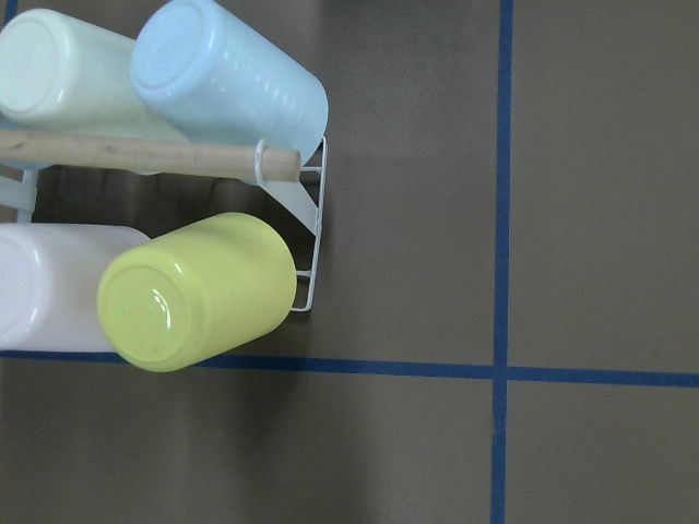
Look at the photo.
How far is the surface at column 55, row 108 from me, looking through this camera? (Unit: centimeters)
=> 23.3cm
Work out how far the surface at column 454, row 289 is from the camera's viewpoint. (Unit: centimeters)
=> 37.1cm
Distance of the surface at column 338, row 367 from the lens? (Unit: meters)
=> 0.370m
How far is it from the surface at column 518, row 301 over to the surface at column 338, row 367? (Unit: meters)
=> 0.140m
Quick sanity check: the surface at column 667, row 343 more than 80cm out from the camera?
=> nope
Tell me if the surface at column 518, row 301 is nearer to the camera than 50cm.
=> yep
